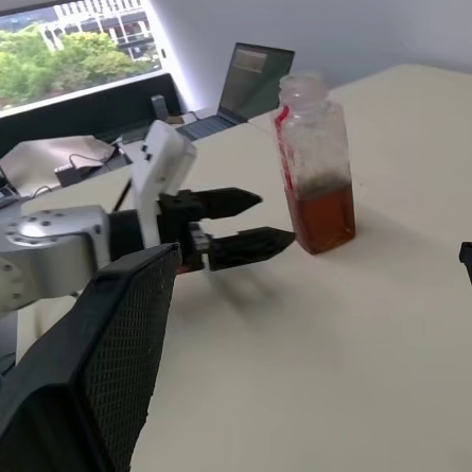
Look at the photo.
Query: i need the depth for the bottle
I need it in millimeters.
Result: 327
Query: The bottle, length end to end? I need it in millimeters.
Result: 154
